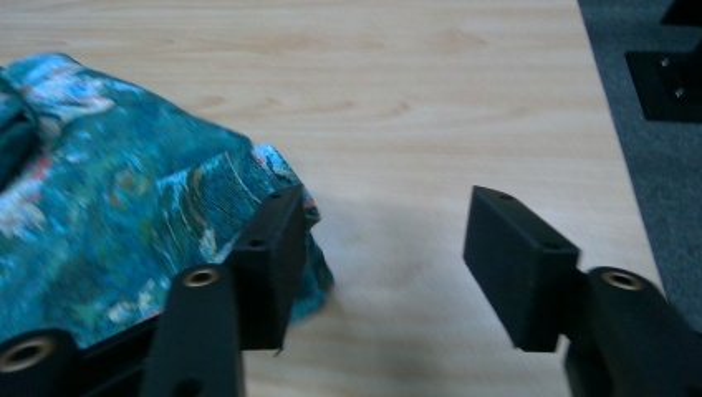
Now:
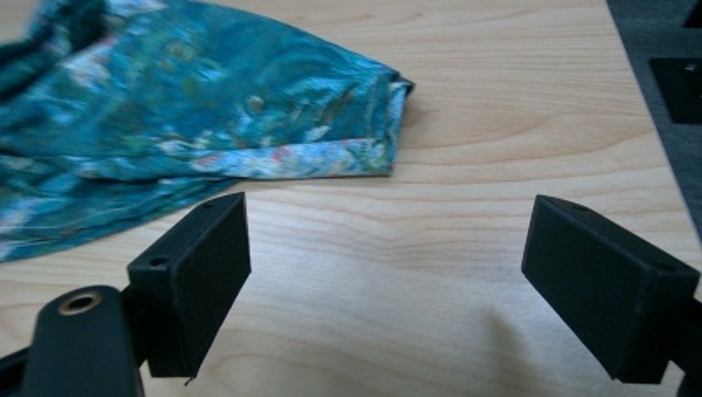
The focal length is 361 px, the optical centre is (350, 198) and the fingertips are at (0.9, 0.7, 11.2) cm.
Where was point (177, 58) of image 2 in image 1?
[128, 191]
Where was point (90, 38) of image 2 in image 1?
[13, 170]
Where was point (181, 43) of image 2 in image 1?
[131, 171]
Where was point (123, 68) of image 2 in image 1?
[60, 206]
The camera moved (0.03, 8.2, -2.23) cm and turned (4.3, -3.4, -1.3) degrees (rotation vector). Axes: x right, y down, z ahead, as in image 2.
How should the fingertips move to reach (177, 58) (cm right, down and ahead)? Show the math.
Same point in image 1: (128, 191)
Lens distortion: small
Without the rotation = (128, 191) rotated by (-4.3, 3.4, 1.3) degrees = (156, 213)
Parallax in y = 213 - 58 = 155 px
Pixels from centre = 213 - 198 = 15 px
Depth = (focal length * move down - pixels from centre * move ahead) / parallax = (361 * 8.2 - 15 * (-2.23)) / 155 = (2960.2 - (-33.45)) / 155 = 2993.65 / 155 = 19.3 cm
Right of the camera = (x - centre x) * depth / focal length = (177 - 350) * 19.3 / 361 = -9.2 cm
Down from the camera = (y - centre y) * depth / focal length = (58 - 198) * 19.3 / 361 = -7.5 cm
Offset = (right, down, depth) - fingertips = (-9.2, -7.5, 19.3) - (0.9, 0.7, 11.2) = (-10.1, -8.2, 8.1) cm
If I closed now, would that point be between the fingertips? no
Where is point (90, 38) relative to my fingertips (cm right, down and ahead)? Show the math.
Same point in image 1: (13, 170)
Lens distortion: small
Without the rotation = (13, 170) rotated by (-4.3, 3.4, 1.3) degrees = (52, 191)
Parallax in y = 191 - 38 = 153 px
Pixels from centre = 191 - 198 = -7 px
Depth = (focal length * move down - pixels from centre * move ahead) / parallax = (361 * 8.2 - (-7) * (-2.23)) / 153 = (2960.2 - 15.61) / 153 = 2944.59 / 153 = 19.2 cm
Right of the camera: about -14.0 cm
Down from the camera: about -8.6 cm
Offset = (right, down, depth) - fingertips = (-14.0, -8.6, 19.2) - (0.9, 0.7, 11.2) = (-14.9, -9.3, 8.0) cm
If I closed now, would that point be between the fingertips? no
